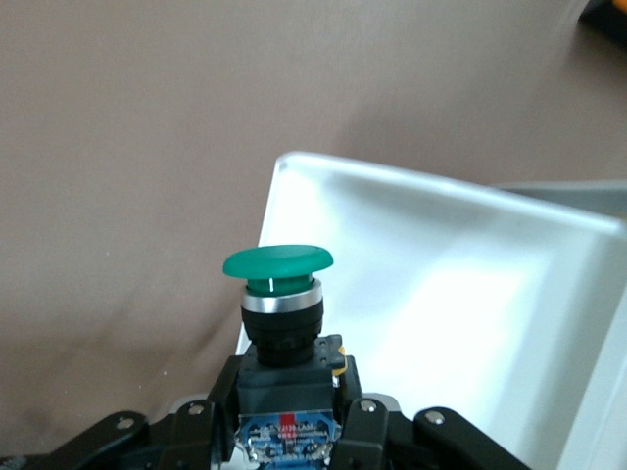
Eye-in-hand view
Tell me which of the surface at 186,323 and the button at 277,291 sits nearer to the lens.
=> the button at 277,291
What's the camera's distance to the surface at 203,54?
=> approx. 27.9 centimeters
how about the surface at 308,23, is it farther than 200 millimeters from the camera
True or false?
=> true
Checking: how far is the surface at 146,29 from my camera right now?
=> approx. 27.6 centimeters
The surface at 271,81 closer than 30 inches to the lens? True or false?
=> true
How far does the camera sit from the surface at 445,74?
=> approx. 28.3 centimeters
